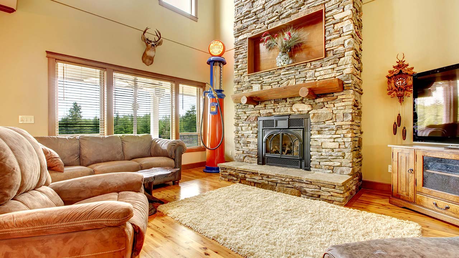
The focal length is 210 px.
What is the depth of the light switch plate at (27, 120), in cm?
321.9
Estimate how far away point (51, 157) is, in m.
2.670
